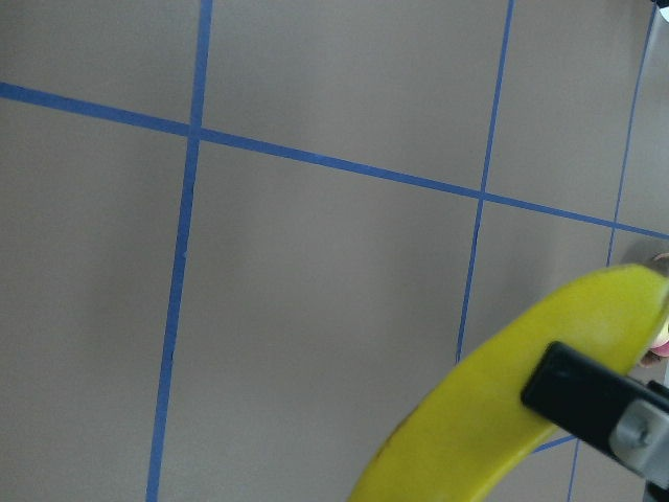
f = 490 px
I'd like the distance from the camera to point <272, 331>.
18.7in
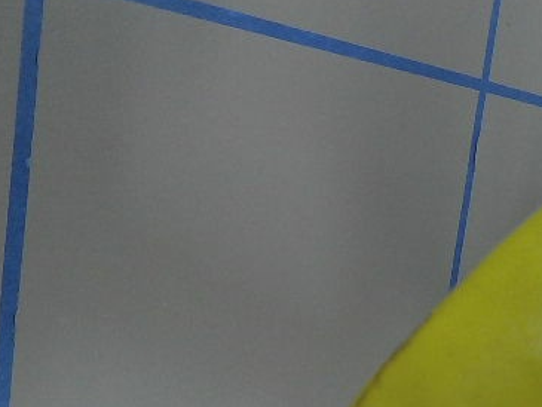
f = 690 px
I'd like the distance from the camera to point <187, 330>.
18.0in
